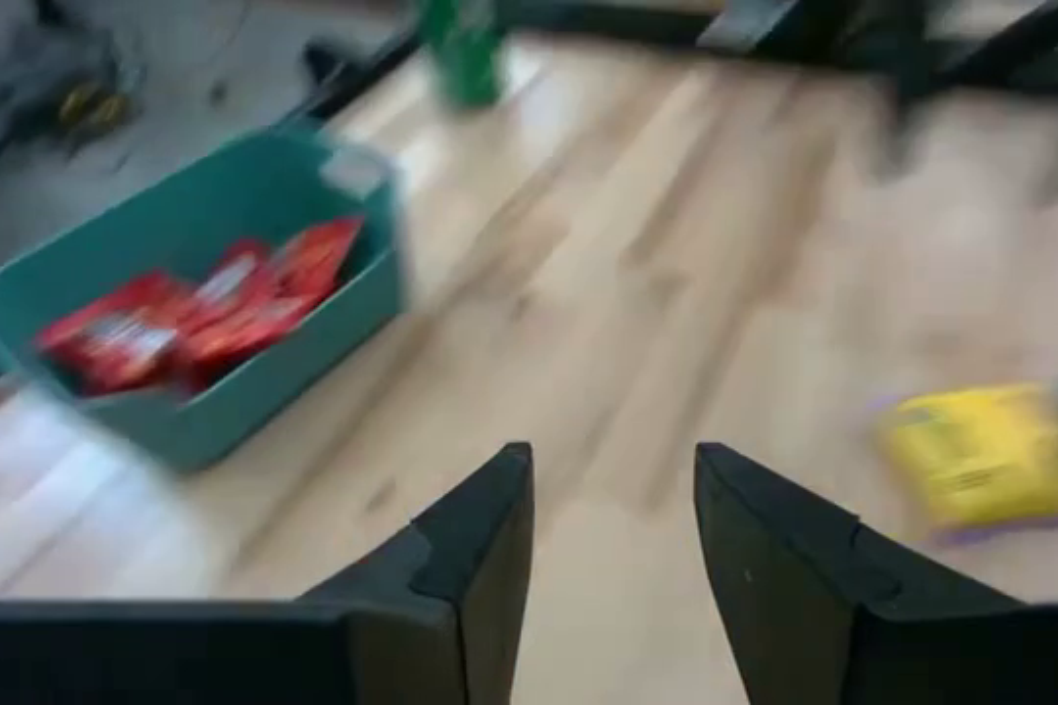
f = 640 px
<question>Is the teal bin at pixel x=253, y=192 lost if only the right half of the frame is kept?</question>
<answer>yes</answer>
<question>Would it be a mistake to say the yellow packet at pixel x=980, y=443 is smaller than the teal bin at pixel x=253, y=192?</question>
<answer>no</answer>
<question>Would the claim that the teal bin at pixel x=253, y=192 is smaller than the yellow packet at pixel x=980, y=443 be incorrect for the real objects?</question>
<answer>yes</answer>
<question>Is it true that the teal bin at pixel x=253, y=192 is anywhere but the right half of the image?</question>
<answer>yes</answer>
